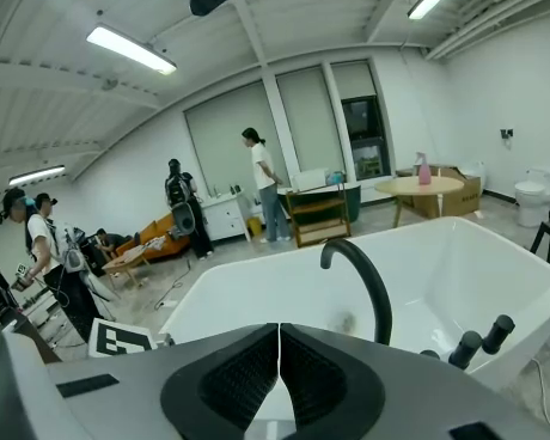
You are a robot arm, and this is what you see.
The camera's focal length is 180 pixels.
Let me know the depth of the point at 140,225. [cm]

About 358.3 cm.

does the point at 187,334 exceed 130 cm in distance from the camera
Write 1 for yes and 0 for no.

0

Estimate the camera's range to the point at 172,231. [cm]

About 290.0 cm.

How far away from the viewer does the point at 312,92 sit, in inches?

About 105.6 in.

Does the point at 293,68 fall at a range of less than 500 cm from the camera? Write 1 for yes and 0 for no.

1

